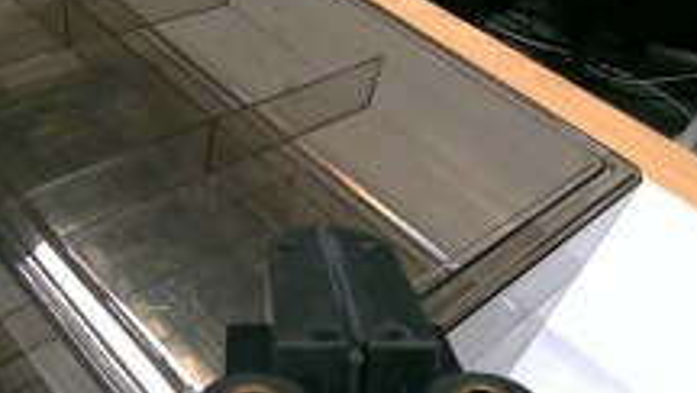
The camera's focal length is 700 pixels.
In camera coordinates, pixel (337, 59) has a depth of 23.0 centimetres.
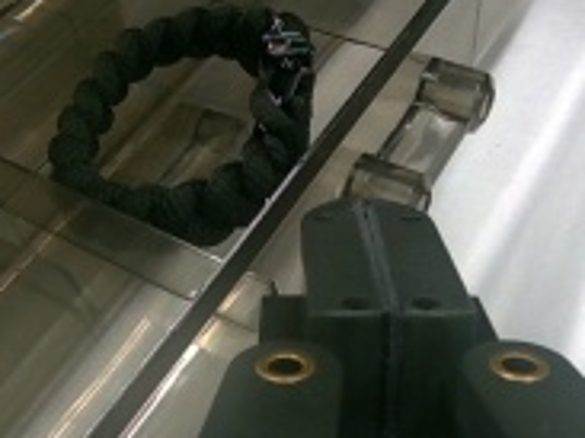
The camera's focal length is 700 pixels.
In camera coordinates, pixel (452, 356) has a depth of 8.0 centimetres.
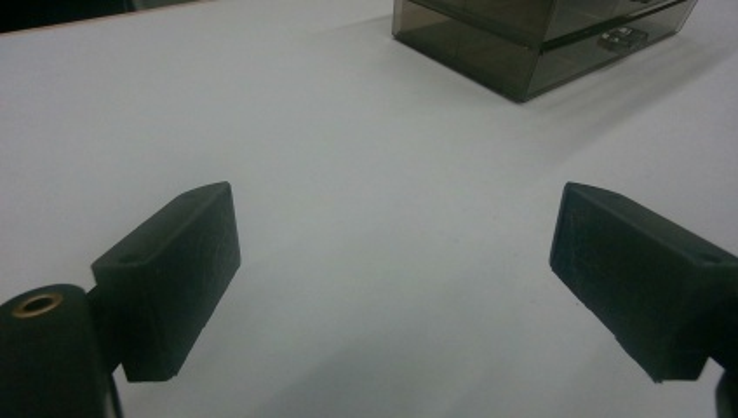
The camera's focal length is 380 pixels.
In camera coordinates, pixel (364, 242) has a depth of 15.8 centimetres.
